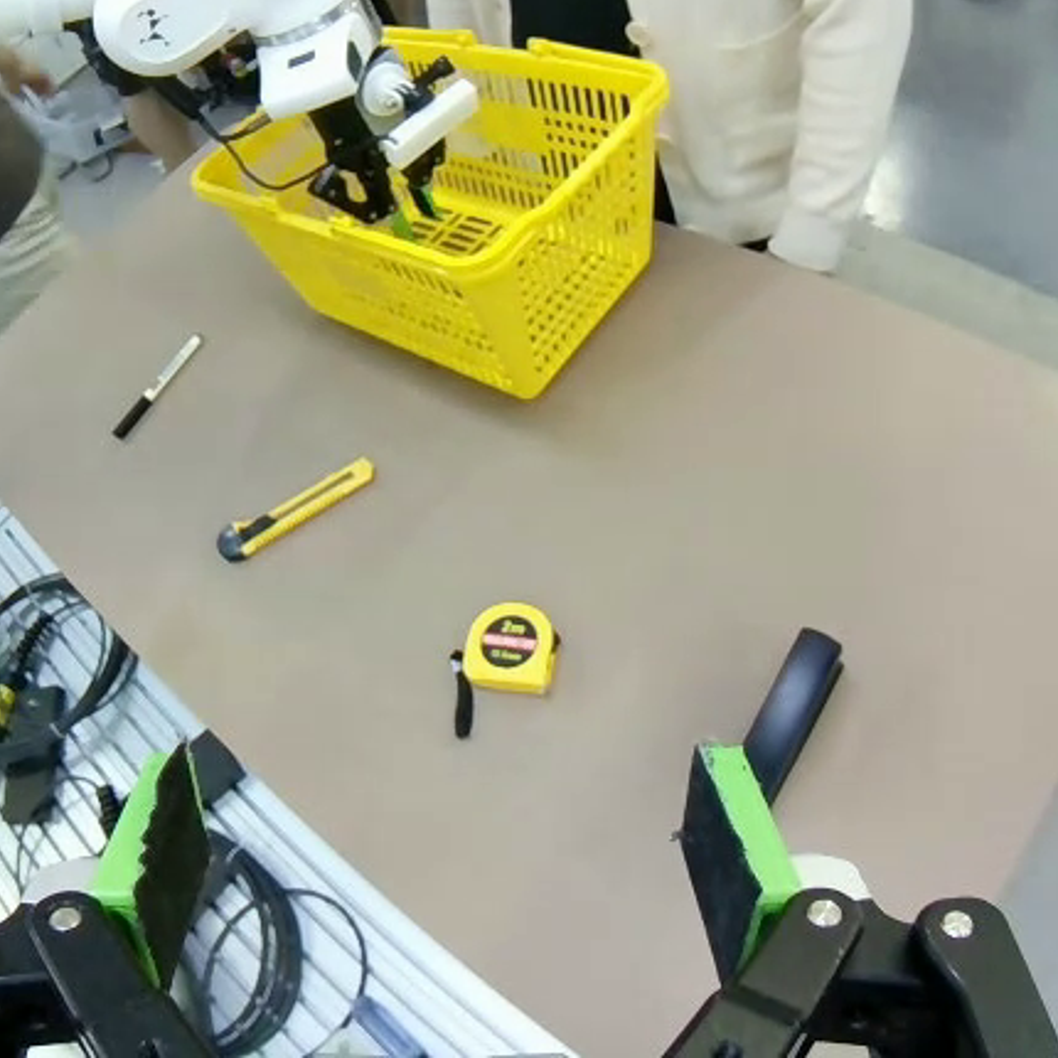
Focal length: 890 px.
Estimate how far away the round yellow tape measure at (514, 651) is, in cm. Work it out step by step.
Real size ≈ 7.4 cm
Opposite edges: (458, 683), (553, 630)
Size in pixels = √((553 - 458)² + (683 - 630)²) = 109 px
Depth = focal length × real size / size in pixels = 890 × 7.4 / 109 = 60.4 cm
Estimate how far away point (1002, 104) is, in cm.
200.7
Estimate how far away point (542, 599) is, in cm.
62.0
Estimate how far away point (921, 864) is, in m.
0.44
